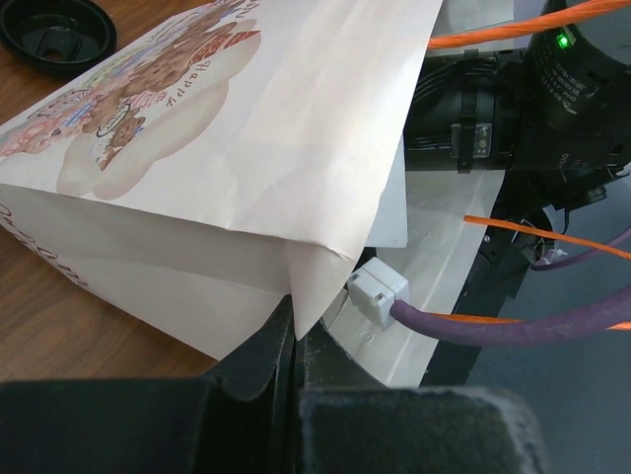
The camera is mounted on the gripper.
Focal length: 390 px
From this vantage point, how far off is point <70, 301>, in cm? 29 cm
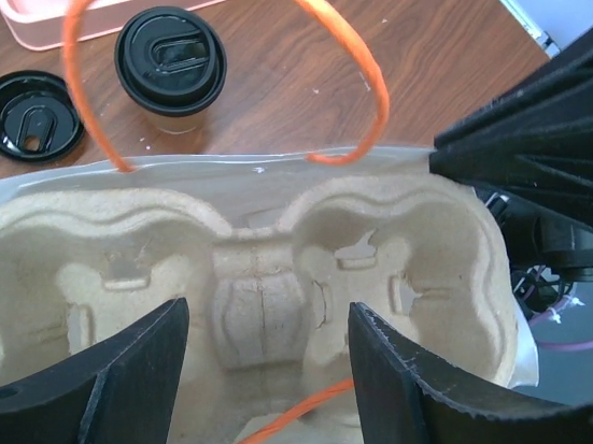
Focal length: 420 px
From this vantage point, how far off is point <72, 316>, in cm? 17 cm
